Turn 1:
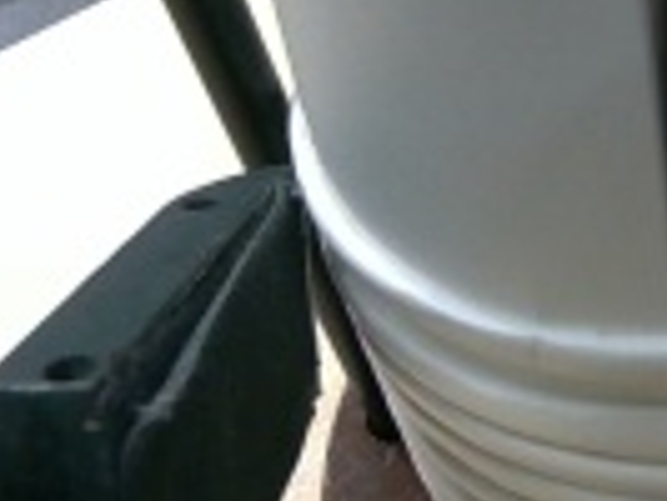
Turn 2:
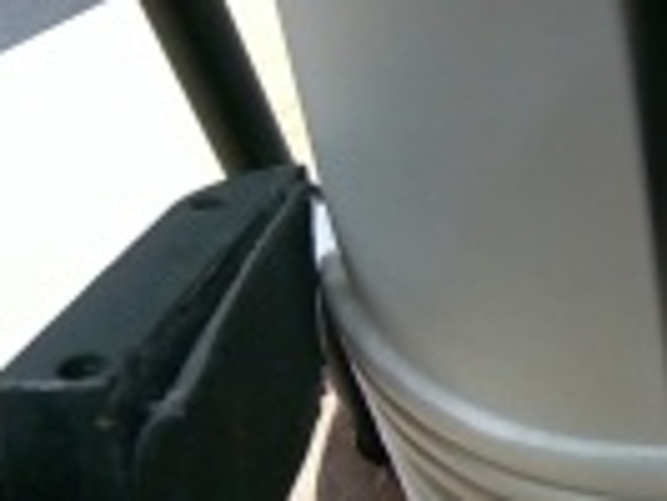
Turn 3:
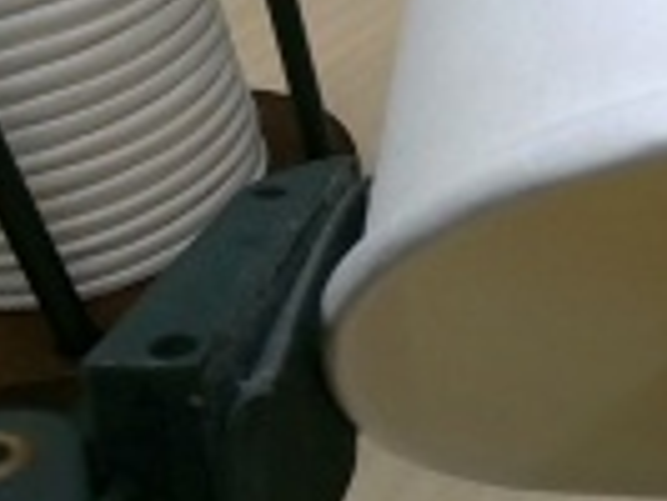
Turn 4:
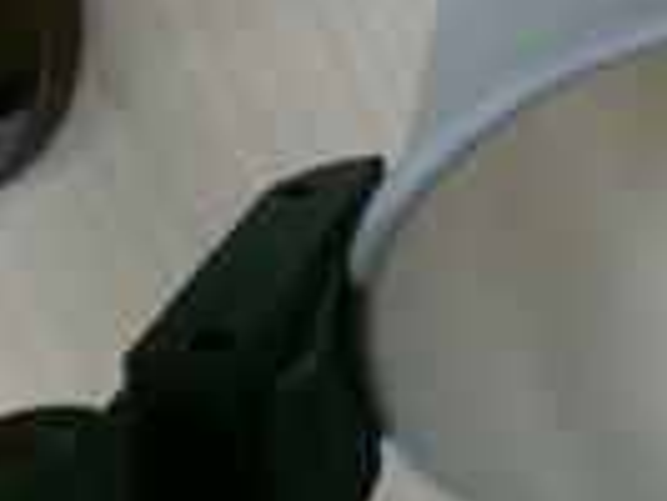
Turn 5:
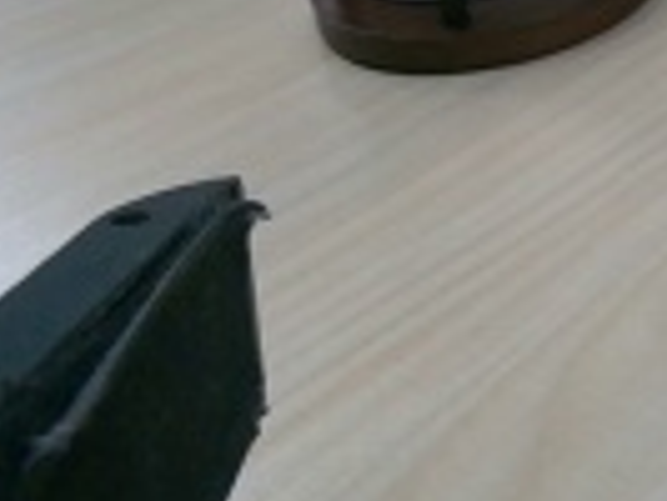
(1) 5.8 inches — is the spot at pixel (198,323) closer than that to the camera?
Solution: yes
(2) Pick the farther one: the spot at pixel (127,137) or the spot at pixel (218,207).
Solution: the spot at pixel (127,137)
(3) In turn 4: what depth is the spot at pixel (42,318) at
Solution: 10.9 inches
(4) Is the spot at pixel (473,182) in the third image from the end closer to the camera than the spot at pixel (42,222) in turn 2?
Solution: yes
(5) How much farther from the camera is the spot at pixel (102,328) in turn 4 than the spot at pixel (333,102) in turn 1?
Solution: 8.0 inches
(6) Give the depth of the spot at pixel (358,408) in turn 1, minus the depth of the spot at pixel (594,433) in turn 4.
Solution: 2.0 inches
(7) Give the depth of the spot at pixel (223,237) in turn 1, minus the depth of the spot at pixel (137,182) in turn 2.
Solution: -4.7 inches
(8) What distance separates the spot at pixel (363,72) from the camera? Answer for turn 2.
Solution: 2.4 inches
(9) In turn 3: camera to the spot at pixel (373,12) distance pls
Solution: 13.2 inches
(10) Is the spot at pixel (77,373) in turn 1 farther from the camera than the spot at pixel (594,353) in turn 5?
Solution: no
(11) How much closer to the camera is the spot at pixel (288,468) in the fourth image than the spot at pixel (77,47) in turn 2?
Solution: 6.9 inches
